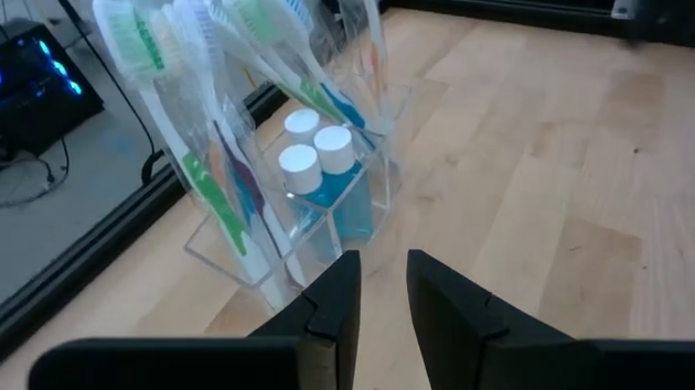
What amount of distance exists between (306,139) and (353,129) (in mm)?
32

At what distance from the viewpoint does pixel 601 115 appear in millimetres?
329

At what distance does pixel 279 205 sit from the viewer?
0.20 meters

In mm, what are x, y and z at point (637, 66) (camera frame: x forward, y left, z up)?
(369, -301, 134)

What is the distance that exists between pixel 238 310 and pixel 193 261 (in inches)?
2.45

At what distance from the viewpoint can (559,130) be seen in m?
0.32

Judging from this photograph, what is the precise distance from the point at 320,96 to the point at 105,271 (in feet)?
0.75

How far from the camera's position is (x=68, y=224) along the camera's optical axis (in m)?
1.51

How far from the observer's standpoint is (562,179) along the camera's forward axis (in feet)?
0.95

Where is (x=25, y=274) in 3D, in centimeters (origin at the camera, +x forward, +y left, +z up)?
(136.4, 124.2, -30.9)

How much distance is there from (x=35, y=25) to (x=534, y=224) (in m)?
2.36

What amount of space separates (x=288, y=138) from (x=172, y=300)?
151mm

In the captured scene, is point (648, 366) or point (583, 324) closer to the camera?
point (648, 366)

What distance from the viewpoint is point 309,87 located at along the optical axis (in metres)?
0.20

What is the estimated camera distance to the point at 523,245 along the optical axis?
0.836 feet

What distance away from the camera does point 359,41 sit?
222 millimetres

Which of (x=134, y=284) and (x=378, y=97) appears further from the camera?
(x=134, y=284)

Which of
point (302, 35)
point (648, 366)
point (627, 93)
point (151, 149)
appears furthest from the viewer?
point (151, 149)

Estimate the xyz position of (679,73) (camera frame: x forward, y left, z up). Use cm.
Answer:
(35.3, -32.9, 12.1)

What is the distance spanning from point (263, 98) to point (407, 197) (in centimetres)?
19.9

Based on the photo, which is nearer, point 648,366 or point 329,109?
point 648,366

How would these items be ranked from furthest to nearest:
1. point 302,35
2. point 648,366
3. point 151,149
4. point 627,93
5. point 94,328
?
point 151,149 > point 627,93 > point 94,328 > point 302,35 > point 648,366

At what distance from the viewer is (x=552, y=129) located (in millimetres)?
326
